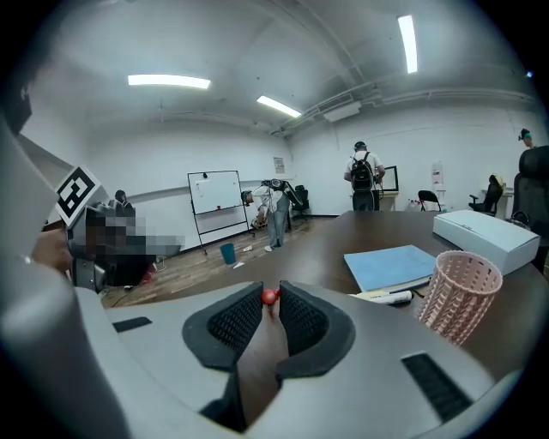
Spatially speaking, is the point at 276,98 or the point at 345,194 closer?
the point at 276,98

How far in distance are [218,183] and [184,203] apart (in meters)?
0.935

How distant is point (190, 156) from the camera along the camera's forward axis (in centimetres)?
258.5

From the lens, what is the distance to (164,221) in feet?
7.704

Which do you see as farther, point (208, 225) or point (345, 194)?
point (345, 194)

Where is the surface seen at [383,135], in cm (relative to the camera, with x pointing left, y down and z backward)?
(-269.1, -199.2, -227.8)

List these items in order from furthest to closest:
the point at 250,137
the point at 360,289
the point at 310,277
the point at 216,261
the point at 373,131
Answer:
the point at 250,137, the point at 373,131, the point at 216,261, the point at 310,277, the point at 360,289

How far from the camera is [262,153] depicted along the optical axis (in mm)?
3837

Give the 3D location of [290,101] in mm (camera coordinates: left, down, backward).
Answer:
(-468, -3072, -2745)

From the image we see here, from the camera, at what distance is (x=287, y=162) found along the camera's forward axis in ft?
14.732

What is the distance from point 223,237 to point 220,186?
1.308 metres

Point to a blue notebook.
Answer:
[390, 265]

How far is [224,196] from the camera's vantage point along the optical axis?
3.059 metres

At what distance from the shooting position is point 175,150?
2.361m

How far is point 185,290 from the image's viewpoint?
256mm

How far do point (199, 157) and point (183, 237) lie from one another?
194.5cm

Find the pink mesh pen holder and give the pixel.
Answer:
(461, 295)

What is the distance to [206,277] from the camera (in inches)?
65.14

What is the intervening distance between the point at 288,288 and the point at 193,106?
379.5cm
